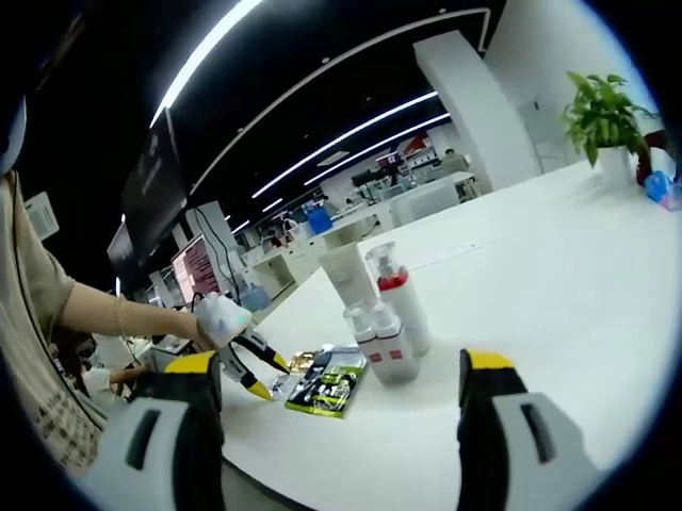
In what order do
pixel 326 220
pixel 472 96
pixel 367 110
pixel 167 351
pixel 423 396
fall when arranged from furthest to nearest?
pixel 367 110 > pixel 326 220 > pixel 472 96 > pixel 167 351 > pixel 423 396

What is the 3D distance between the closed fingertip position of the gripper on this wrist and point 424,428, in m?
0.154

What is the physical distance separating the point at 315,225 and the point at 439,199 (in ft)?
7.148

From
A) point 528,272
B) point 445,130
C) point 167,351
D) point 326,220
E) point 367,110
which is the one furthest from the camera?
point 445,130

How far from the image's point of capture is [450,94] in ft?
5.941

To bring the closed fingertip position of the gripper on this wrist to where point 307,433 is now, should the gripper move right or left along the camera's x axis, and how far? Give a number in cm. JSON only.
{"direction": "left", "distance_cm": 5.3}

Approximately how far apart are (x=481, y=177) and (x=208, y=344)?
306.8cm

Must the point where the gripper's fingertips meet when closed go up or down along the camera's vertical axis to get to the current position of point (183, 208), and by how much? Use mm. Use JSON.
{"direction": "up", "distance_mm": 175}

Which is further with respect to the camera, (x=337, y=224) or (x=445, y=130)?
(x=445, y=130)

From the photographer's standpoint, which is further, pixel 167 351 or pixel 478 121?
pixel 478 121

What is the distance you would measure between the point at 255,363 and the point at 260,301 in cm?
328.8

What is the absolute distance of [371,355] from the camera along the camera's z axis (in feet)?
0.834

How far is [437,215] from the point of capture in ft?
3.281

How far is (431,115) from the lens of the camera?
14.315 ft

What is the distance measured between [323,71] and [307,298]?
2.755 metres

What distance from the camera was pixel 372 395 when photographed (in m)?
0.252

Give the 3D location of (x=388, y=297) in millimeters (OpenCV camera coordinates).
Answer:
(61, 53, 270)

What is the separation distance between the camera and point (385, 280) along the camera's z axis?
27.2 centimetres

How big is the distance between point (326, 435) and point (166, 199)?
669 millimetres

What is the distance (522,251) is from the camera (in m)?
0.354

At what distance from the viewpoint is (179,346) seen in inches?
17.35

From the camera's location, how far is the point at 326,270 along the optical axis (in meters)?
0.301

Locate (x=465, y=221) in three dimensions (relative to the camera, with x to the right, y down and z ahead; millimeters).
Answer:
(462, -120, 720)

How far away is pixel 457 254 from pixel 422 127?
5461mm

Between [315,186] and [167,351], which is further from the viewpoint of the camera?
[315,186]

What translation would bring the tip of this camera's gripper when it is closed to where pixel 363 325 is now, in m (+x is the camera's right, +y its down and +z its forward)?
(0.017, 0.026, 0.120)

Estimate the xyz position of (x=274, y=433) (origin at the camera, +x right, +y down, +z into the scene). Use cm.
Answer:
(-9.3, 25.9, 23.5)
